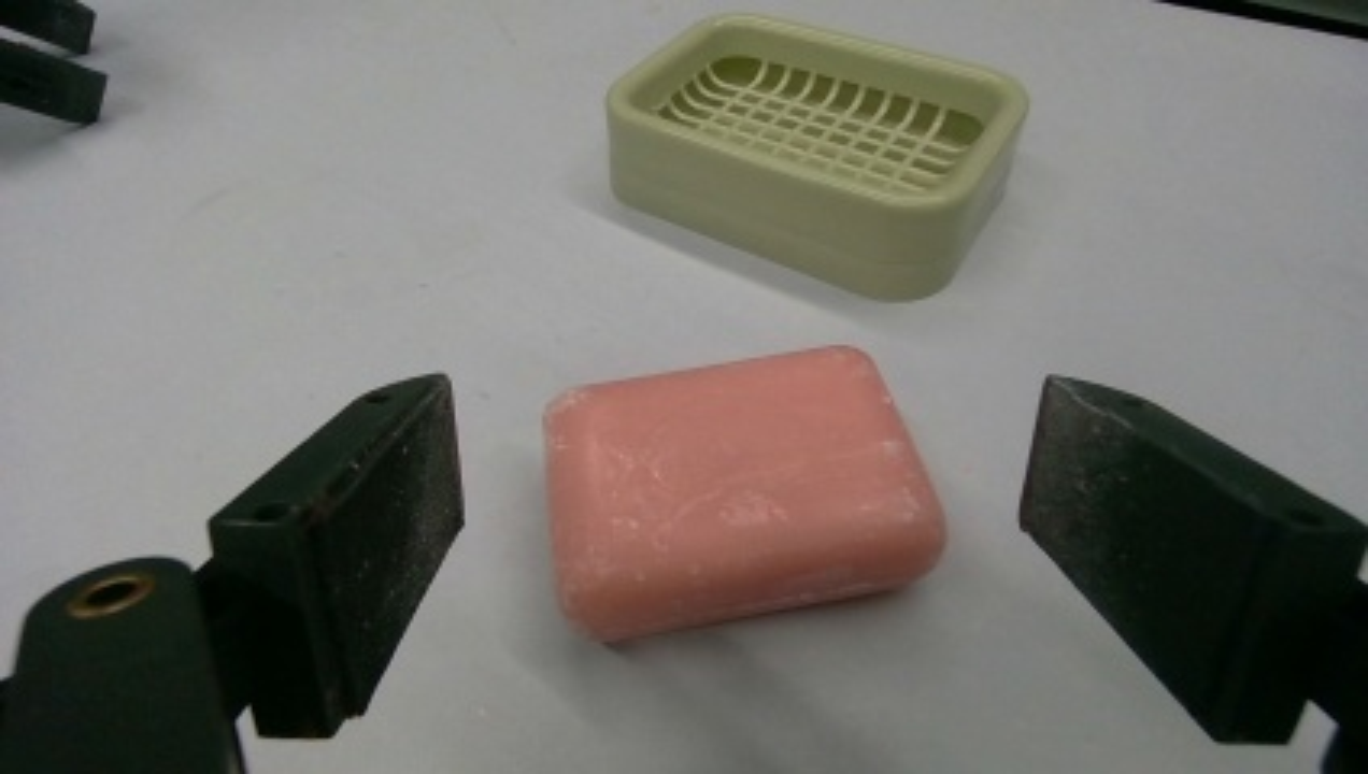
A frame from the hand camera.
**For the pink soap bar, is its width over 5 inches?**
no

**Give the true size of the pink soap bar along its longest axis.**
3.0 inches

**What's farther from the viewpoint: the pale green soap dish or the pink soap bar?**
the pale green soap dish

